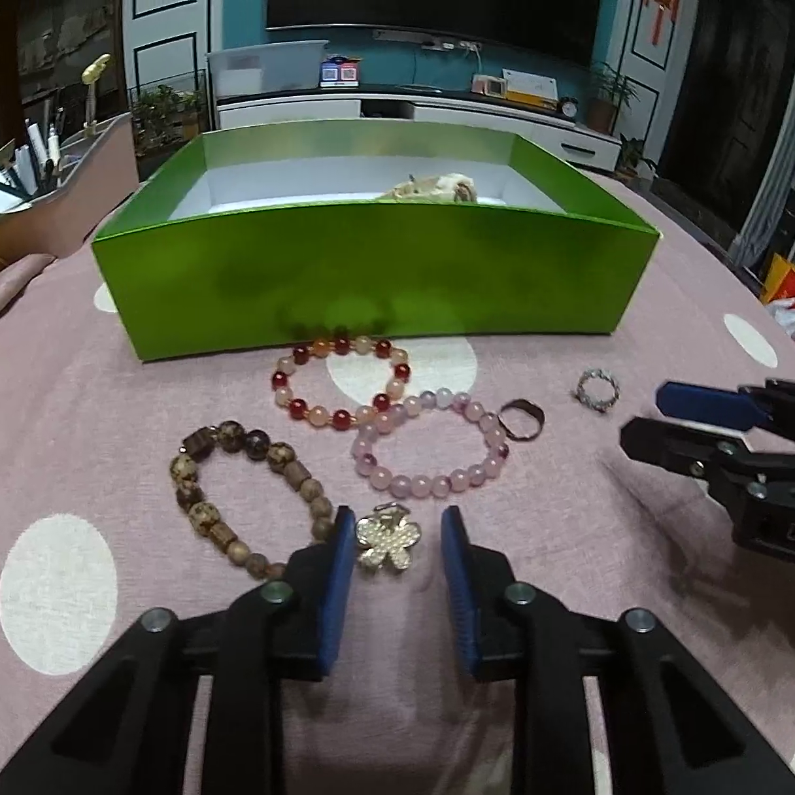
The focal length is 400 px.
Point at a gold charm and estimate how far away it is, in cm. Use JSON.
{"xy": [387, 535], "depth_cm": 13.0}
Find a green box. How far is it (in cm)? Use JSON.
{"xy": [263, 234], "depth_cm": 14.1}
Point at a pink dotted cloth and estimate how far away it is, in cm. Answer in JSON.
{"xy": [70, 514], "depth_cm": 12.4}
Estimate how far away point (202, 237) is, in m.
0.135
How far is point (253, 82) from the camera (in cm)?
114.7
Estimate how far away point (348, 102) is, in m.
1.298
